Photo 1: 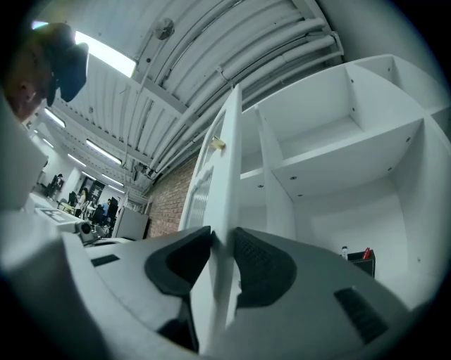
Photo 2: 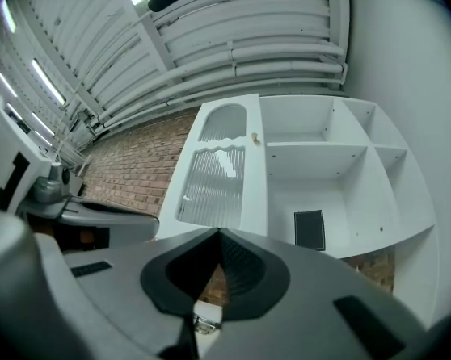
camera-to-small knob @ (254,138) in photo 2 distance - 35.9 cm
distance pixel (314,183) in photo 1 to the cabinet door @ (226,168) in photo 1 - 24.6 cm
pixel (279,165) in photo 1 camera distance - 19.7 cm
